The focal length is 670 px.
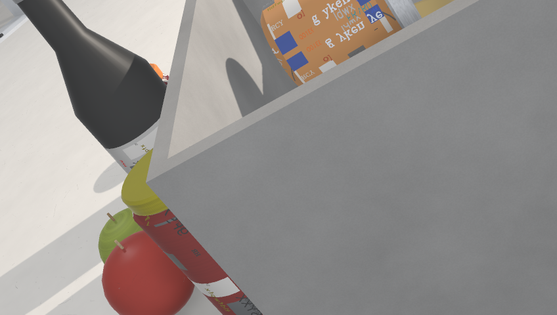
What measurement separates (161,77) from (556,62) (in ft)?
1.741

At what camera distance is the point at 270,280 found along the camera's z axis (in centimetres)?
34.8

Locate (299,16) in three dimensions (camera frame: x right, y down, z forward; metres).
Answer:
(0.014, -0.097, 0.462)

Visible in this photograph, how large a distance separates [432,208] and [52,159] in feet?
2.952

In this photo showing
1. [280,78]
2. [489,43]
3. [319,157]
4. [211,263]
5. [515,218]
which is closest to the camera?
[489,43]

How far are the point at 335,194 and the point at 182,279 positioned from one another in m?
0.295

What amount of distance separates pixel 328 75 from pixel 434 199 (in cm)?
8.3

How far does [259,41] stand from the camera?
62.6 cm

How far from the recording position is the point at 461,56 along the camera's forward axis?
283 mm

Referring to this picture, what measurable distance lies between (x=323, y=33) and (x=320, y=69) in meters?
0.027

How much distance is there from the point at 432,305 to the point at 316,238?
0.081 metres

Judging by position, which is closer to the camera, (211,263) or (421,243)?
(421,243)

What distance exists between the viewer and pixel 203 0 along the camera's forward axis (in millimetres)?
515

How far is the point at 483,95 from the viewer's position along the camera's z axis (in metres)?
0.293

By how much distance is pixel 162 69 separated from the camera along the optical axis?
1148mm

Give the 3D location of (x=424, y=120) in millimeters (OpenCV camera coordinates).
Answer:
(65, -16, 299)

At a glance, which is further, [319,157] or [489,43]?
[319,157]

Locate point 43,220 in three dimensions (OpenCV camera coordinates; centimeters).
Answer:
(-32.7, 8.8, 93.7)

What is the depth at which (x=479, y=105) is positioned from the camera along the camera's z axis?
11.65 inches

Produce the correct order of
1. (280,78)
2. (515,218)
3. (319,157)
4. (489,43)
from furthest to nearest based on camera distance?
(280,78), (515,218), (319,157), (489,43)

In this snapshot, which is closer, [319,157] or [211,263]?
[319,157]

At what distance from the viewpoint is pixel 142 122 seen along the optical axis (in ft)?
1.815

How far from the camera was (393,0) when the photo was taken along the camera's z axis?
1.473 ft
